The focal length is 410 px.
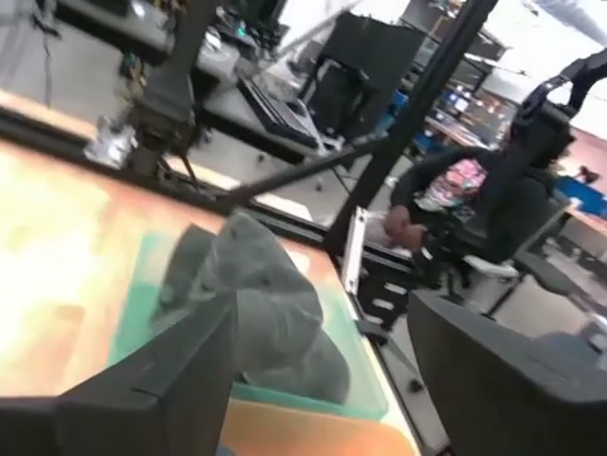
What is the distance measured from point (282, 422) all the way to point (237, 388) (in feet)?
0.176

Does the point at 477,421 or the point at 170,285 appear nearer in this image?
the point at 477,421

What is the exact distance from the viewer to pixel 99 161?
60.0 cm

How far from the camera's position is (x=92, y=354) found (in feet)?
1.150

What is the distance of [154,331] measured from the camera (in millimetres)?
356

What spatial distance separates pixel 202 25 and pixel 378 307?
2.058ft

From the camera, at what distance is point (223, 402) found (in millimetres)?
89

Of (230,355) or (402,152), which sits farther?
(402,152)

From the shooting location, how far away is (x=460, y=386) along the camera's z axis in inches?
3.20

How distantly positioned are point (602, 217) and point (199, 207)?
3.993 m

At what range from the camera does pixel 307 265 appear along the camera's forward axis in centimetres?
70.2

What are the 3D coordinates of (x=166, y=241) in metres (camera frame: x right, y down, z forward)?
(-0.146, 0.014, 0.427)

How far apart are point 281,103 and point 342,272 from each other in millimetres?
778

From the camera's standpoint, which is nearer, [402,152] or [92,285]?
[92,285]

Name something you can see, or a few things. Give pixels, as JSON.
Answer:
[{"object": "seated person", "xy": [467, 204]}]

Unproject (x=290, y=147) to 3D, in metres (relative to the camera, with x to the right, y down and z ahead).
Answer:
(-0.036, -0.210, 1.073)

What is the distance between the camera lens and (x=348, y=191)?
751 millimetres

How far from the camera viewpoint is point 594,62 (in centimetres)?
67.6
